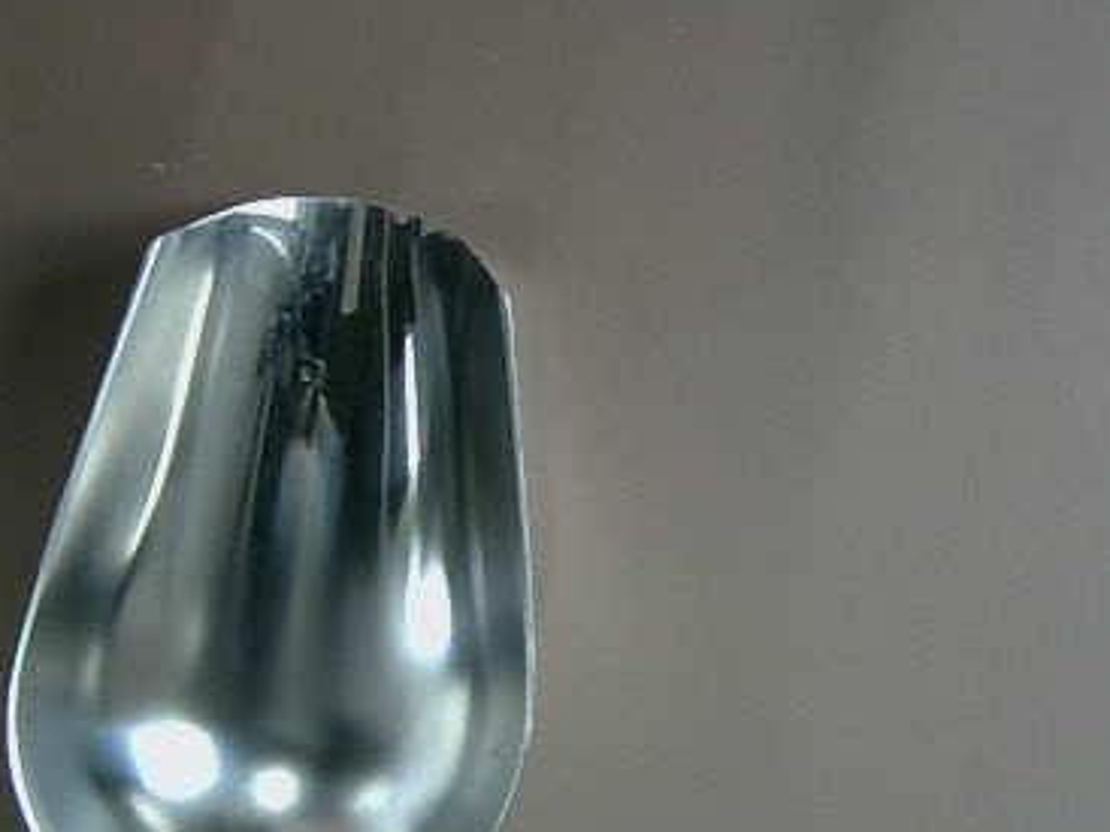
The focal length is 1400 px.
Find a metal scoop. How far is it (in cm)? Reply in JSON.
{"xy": [276, 673], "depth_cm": 27.9}
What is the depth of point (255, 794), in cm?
28.2
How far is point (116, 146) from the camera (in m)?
0.28
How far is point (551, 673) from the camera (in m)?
0.31
